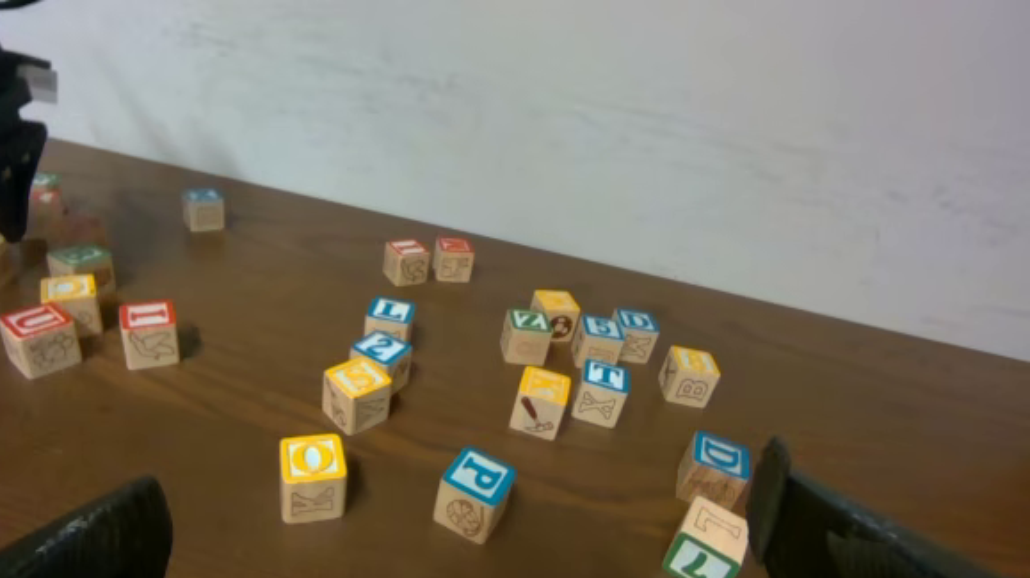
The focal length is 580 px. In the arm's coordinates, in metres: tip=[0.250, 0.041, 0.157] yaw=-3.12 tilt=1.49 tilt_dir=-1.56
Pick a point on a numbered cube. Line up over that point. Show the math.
Numbered cube: at (474, 488)
Spot straight below the gripper: below the image
Gap right in the image: about 0.025 m
Gap up in the image: about 0.137 m
Image right, in the arm's axes = (cos(yaw), sin(yaw)) = (cos(-3.12), sin(-3.12)) = (-1.000, -0.022)
Image up, in the arm's axes = (-sin(yaw), cos(yaw)) = (0.022, -1.000)
Move = gap right * image right + gap up * image up = 0.025 * (-1.000, -0.022) + 0.137 * (0.022, -1.000) = (-0.022, -0.138) m
Target = tip + move = (0.250, 0.041) + (-0.022, -0.138) = (0.228, -0.097) m
Distance to move = sqrt((-0.022)^2 + (-0.138)^2) = 0.140 m
Lined up before moving (within 0.02 m)? 0.140 >= 0.02, so no
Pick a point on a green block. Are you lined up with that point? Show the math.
Green block: at (696, 562)
Spot straight below the gripper: below the image
Gap right in the image: about 0.140 m
Gap up in the image: about 0.124 m
Image right, in the arm's axes = (cos(yaw), sin(yaw)) = (cos(-3.12), sin(-3.12)) = (-1.000, -0.022)
Image up, in the arm's axes = (-sin(yaw), cos(yaw)) = (0.022, -1.000)
Move = gap right * image right + gap up * image up = 0.140 * (-1.000, -0.022) + 0.124 * (0.022, -1.000) = (-0.137, -0.127) m
Target = tip + move = (0.250, 0.041) + (-0.137, -0.127) = (0.113, -0.086) m
Distance to move = sqrt((-0.137)^2 + (-0.127)^2) = 0.187 m
Lined up (within 0.02 m)? 0.187 >= 0.02, so no
